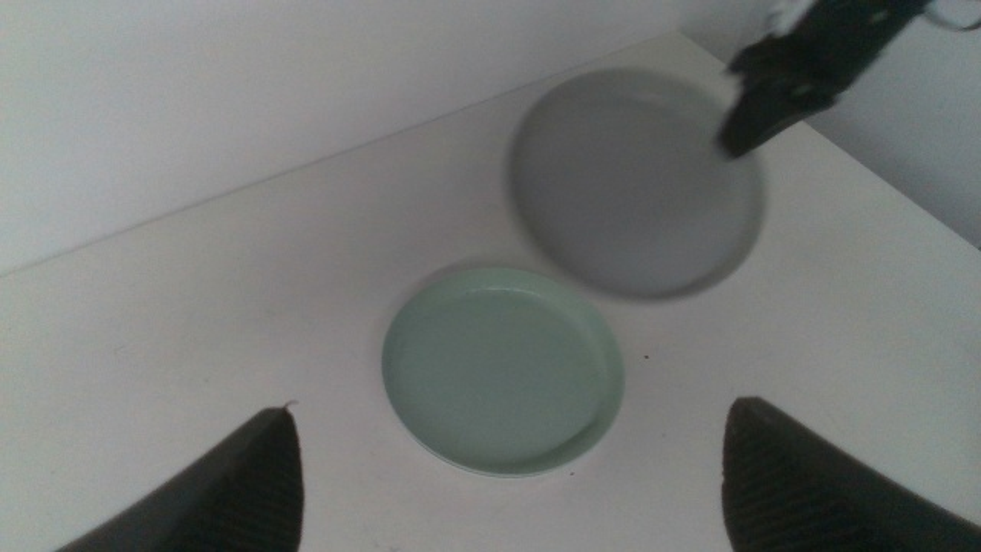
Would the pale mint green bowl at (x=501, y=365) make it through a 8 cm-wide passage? No.
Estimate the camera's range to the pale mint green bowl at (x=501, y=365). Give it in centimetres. 54.0 cm.
